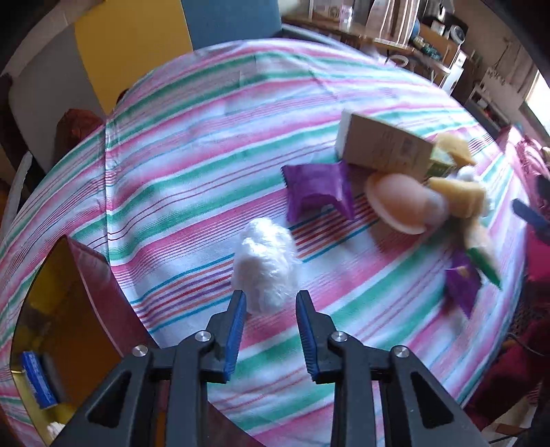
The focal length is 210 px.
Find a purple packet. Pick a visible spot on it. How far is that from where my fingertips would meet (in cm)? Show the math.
Where the fingertips would meet: pixel (270, 295), depth ≈ 13.1 cm
Purple packet: pixel (318, 189), depth ≈ 15.8 cm
Forward = object depth - fingertip depth = 15.8 - 13.1 = 2.7 cm
Right of the fingertips ≈ 3.7 cm
Down from the fingertips ≈ -7.4 cm
Distance = √(forward² + right² + down²) = √(2.7² + 3.7² + (-7.4)²) = 8.7 cm
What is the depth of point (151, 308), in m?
0.149
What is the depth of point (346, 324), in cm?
14.7
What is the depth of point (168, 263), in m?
0.160
